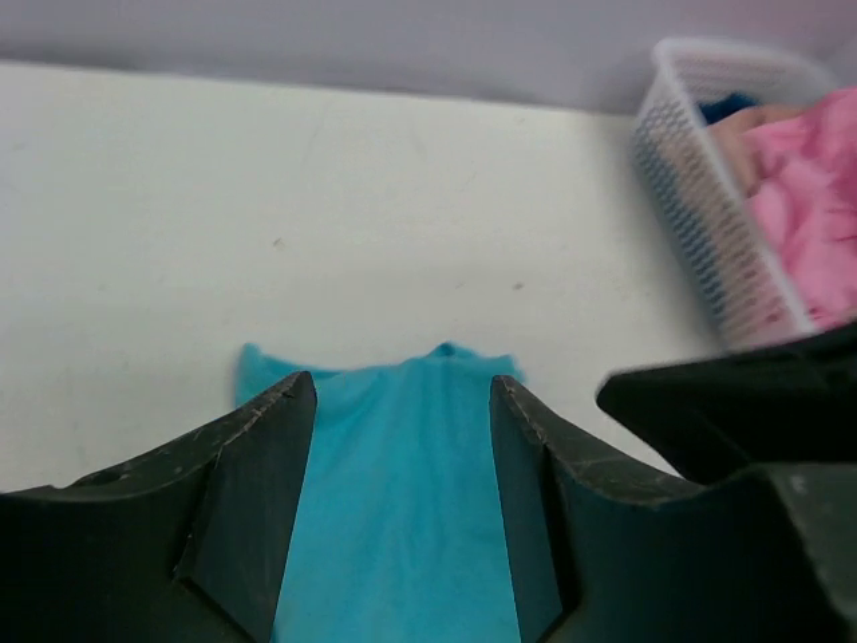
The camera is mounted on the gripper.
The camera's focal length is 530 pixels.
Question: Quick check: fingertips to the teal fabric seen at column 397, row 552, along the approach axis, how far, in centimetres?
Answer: around 1.6cm

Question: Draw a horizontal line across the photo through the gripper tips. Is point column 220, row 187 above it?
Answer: yes

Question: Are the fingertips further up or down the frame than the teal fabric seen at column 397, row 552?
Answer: up

